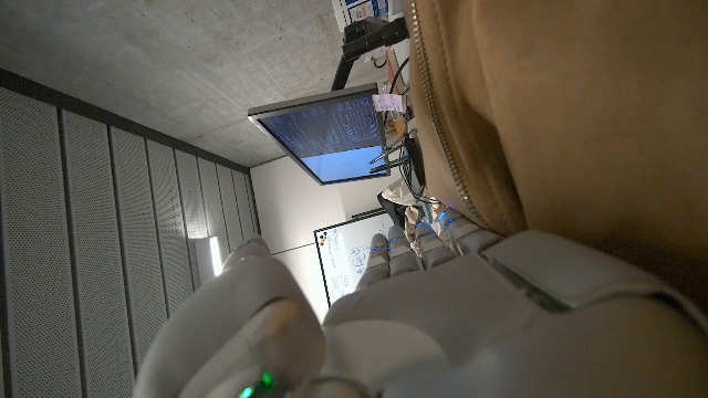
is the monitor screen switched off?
No, it's lit up and showing something.
Does the point at <92, 98> fall at a range of less than 80 cm from the camera? (Y/N)
N
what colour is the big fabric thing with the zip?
tan brown
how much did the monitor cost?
can't tell from the photo
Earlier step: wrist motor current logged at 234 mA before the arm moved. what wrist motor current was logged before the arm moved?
234 mA
